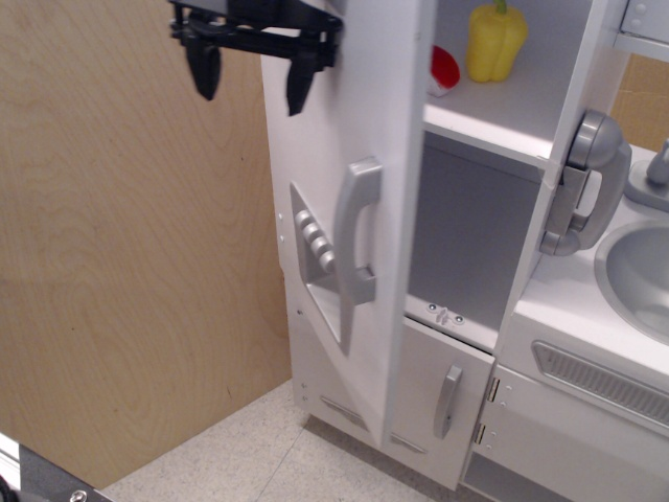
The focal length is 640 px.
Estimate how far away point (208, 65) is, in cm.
39.2
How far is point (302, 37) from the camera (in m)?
0.391
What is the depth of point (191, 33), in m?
0.376
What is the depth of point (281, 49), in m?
0.386
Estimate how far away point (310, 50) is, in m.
0.378
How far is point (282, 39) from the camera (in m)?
0.387
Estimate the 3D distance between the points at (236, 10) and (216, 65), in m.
0.060
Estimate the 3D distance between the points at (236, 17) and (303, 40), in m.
0.041
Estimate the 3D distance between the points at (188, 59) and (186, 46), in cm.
0.9
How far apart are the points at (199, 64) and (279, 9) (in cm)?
6.1
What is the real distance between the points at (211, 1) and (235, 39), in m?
0.025
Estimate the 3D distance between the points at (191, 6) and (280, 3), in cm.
5.1
